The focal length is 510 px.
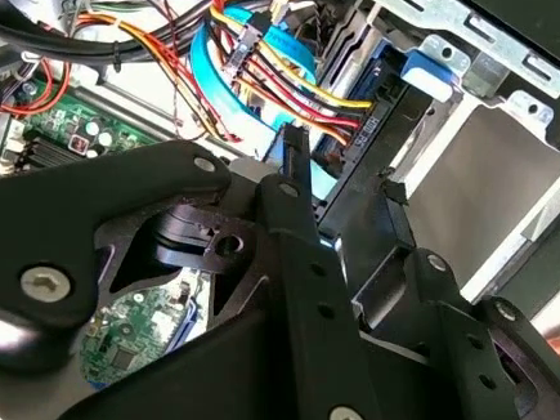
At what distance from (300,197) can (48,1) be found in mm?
209

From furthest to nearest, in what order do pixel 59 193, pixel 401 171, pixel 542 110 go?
1. pixel 401 171
2. pixel 542 110
3. pixel 59 193

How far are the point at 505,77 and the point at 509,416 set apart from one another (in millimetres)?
128

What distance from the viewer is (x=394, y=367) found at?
8.7 centimetres

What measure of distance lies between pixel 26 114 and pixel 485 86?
0.836 ft

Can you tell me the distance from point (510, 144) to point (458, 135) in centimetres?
7.1

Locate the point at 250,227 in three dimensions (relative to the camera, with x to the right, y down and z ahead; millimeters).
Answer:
(-6, 4, 110)

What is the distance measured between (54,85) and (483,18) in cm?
27.1

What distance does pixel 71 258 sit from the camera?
74 mm

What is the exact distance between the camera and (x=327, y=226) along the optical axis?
0.198 m

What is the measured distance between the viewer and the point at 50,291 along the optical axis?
68 mm

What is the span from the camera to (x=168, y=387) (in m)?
0.066

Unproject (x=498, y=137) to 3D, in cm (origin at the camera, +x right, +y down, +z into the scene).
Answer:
(11.4, -3.8, 25.9)

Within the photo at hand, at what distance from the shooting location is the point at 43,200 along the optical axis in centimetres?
8.2

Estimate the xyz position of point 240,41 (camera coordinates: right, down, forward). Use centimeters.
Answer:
(-1.2, -5.1, 15.4)

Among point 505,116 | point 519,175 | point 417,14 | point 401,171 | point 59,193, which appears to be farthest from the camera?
point 505,116

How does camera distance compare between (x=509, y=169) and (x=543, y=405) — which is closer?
(x=543, y=405)

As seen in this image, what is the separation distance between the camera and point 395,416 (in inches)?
3.03

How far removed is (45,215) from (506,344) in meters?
0.094

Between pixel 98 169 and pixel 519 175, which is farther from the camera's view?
pixel 519 175

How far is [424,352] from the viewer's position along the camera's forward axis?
98mm

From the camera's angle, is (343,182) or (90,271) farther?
(343,182)

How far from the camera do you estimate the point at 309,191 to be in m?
0.121
